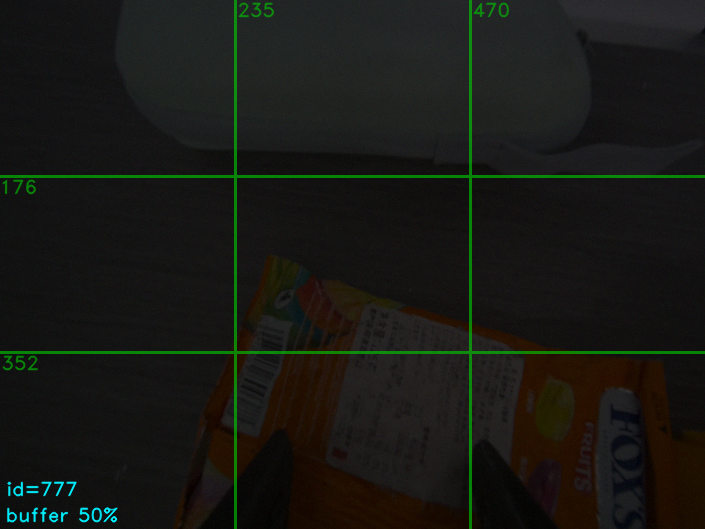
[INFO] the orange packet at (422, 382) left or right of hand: Right.
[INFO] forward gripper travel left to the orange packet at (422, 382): 8 millimetres.
